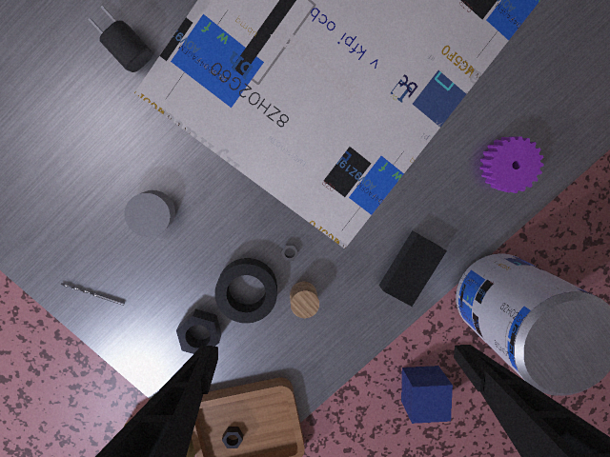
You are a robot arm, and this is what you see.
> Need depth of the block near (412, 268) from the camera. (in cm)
~38.6cm
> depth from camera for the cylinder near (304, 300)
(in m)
~0.377m
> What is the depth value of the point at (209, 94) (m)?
~0.365m
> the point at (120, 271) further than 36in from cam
No
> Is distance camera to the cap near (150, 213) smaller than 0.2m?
No
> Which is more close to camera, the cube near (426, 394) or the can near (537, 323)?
The can
